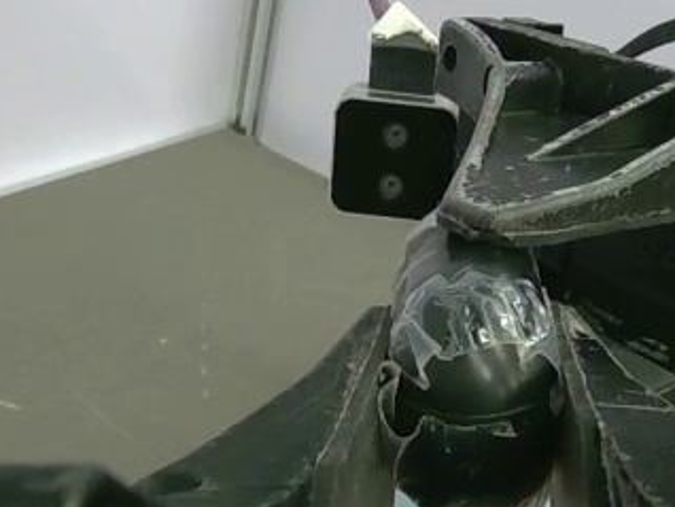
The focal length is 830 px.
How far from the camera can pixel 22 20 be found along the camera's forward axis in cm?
73.0

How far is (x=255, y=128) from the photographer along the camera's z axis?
1018 mm

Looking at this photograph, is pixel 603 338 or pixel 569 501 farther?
pixel 603 338

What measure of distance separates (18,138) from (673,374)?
0.715 metres

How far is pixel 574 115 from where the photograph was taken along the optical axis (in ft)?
0.643

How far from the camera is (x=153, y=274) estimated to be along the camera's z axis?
693 mm

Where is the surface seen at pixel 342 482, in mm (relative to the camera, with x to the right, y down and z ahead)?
(1, 24, 88)

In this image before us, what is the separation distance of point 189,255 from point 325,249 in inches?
4.86

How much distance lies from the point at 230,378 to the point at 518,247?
1.597 ft

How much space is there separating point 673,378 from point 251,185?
2.324 ft

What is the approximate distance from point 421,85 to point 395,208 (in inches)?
1.67

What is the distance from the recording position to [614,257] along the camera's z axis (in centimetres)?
19.4

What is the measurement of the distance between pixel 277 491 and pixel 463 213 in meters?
0.066

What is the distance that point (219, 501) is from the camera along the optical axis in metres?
0.073

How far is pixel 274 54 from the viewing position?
0.968 meters

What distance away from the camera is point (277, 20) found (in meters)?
0.949

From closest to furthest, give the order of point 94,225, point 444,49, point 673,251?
point 673,251
point 444,49
point 94,225

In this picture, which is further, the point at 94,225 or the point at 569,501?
the point at 94,225

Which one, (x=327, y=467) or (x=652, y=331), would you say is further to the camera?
(x=652, y=331)

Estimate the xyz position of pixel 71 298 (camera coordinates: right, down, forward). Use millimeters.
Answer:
(-194, 32, 651)

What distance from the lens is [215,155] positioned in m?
0.903

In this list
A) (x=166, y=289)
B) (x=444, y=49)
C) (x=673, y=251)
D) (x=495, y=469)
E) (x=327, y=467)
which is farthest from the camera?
(x=166, y=289)

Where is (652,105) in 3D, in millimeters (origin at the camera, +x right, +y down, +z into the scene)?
(67, -32, 168)
